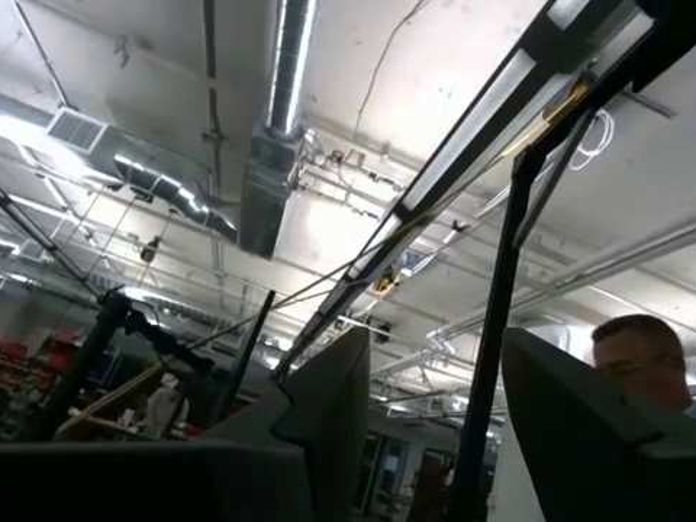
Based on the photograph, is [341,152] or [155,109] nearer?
[341,152]

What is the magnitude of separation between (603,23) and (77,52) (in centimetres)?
224.9

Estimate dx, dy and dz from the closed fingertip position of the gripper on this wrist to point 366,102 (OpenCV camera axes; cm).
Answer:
(4.8, -59.4, 159.6)

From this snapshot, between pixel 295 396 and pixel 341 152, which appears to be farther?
pixel 341 152

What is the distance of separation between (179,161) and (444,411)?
2.676m

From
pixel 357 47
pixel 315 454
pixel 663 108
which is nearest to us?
pixel 315 454

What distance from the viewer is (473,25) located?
4.316 ft

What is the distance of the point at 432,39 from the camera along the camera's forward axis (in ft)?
4.609

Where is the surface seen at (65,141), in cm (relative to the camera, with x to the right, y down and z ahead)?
(-137.4, -58.6, 243.9)

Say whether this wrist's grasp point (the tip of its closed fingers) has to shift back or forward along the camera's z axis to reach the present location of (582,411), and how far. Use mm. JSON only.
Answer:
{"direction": "back", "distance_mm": 42}

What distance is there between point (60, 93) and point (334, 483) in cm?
281.5

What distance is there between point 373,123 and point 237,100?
64.5 cm

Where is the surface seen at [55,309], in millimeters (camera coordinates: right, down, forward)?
(-2542, 427, 4351)

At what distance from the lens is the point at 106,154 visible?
2.471 metres

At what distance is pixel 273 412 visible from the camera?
67 millimetres

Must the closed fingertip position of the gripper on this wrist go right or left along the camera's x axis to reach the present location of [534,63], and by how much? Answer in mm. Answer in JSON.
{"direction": "right", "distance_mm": 212}

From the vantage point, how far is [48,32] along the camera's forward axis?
2060mm

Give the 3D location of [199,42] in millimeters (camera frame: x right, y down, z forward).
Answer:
(-557, -826, 1840)

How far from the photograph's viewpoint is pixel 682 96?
119.2 centimetres

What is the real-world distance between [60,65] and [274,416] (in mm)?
2648

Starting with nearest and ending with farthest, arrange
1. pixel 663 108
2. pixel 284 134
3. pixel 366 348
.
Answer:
pixel 366 348 < pixel 663 108 < pixel 284 134

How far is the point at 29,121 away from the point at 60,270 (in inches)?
86.25

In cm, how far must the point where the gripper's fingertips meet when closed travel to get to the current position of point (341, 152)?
194.3

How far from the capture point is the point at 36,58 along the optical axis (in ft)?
7.295

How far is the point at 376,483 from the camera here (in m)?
3.418

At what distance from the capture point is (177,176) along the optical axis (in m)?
2.583

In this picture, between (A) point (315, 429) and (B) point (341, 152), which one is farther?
(B) point (341, 152)
